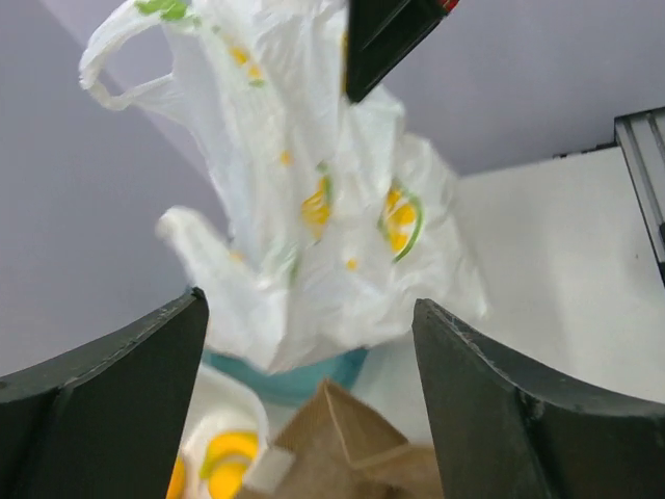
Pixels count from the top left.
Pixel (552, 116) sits 70 centimeters from the camera.
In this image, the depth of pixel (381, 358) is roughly 64 centimeters.
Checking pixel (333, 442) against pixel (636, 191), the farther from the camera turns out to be pixel (636, 191).
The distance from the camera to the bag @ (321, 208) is 36 centimeters.
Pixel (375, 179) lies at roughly 33 centimeters from the camera.
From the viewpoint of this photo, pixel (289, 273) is 36 centimeters away.
